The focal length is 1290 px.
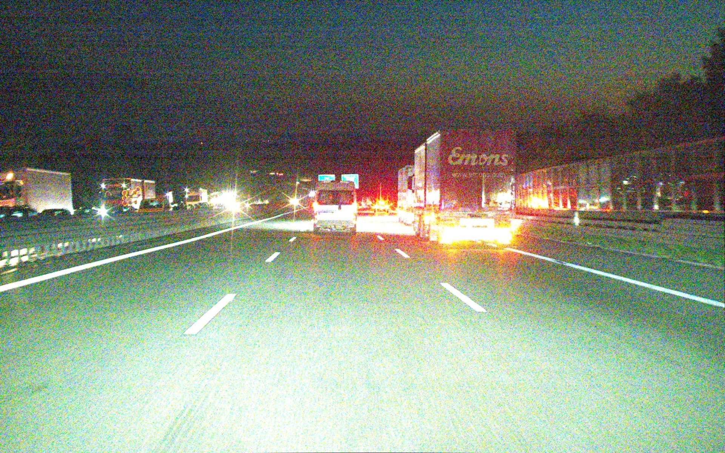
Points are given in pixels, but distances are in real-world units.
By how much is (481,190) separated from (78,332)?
28.1 meters

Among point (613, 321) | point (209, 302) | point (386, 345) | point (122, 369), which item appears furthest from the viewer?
point (209, 302)

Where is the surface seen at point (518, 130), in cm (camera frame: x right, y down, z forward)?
(515, -297, 4215)

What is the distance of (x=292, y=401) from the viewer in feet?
32.7

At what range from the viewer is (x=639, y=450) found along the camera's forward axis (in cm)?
820

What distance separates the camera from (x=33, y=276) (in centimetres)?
2478

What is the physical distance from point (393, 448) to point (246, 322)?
28.1 feet

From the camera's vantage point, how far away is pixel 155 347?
13.6m

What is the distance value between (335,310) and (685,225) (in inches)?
832

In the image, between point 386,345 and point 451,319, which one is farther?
point 451,319

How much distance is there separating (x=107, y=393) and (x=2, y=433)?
1879 mm

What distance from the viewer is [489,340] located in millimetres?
14678

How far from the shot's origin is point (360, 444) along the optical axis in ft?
26.7

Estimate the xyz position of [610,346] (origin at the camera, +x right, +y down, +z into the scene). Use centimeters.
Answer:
(272, 135, 1406)

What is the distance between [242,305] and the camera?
1887cm

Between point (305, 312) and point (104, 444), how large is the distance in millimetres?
10002

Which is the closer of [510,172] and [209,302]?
[209,302]

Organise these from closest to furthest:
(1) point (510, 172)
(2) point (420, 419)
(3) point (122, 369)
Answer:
1. (2) point (420, 419)
2. (3) point (122, 369)
3. (1) point (510, 172)

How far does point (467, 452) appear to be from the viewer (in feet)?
26.4

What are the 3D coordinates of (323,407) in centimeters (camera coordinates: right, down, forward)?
(-28, 141, 990)

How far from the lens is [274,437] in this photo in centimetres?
845

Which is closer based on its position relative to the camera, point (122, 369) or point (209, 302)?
point (122, 369)

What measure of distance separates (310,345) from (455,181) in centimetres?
2851
